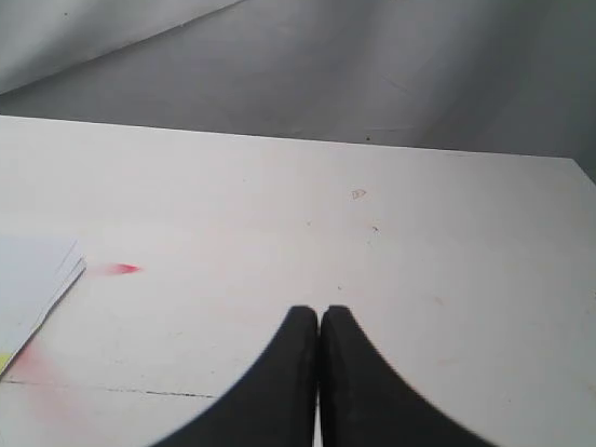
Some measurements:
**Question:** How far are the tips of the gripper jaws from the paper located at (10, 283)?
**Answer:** Around 0.364 metres to the paper located at (10, 283).

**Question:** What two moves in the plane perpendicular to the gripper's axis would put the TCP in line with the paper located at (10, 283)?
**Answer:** Move the gripper 0.225 metres to the left and 0.110 metres down.

